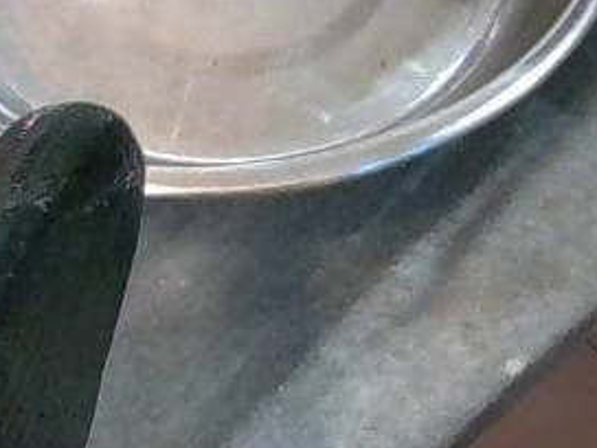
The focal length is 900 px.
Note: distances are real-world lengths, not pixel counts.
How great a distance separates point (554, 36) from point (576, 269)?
0.043 metres

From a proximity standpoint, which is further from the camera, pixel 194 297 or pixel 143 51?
pixel 143 51

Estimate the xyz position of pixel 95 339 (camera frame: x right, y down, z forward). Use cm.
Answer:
(-1.9, 1.1, 9.0)

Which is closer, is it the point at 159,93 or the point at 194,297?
the point at 194,297

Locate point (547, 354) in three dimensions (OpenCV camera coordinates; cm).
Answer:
(4.3, 2.2, 15.5)

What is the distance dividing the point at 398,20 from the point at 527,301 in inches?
2.91

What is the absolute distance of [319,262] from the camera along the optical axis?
0.166 m

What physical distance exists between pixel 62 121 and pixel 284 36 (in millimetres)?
115

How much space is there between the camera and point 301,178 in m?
0.148

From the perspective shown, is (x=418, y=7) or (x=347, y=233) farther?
(x=418, y=7)

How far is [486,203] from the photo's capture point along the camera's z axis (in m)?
0.170

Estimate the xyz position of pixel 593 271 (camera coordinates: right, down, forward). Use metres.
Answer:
(0.054, 0.008, 0.161)

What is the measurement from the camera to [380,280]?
0.163 m

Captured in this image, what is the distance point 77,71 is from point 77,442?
0.124 meters

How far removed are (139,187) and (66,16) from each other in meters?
0.115

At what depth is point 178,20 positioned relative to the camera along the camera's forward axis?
0.203 m

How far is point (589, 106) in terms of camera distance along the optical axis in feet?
0.585

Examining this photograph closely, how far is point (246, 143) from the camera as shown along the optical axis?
0.184 meters

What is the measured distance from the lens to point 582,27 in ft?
0.520

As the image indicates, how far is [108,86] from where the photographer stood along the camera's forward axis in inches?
7.63

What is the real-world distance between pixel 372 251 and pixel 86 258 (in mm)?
89
